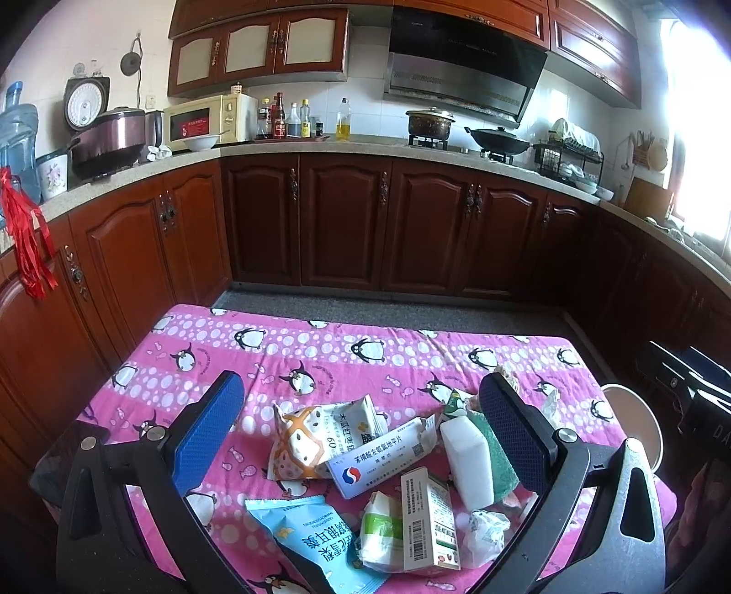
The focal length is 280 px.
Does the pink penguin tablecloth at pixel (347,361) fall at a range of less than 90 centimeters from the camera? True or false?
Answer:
True
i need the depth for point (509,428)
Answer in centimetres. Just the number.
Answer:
8.3
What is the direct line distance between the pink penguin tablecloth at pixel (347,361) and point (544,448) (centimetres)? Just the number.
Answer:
36.1
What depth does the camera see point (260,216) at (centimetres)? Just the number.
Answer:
125.0
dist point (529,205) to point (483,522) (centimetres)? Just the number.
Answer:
140.2
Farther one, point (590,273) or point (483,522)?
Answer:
point (590,273)
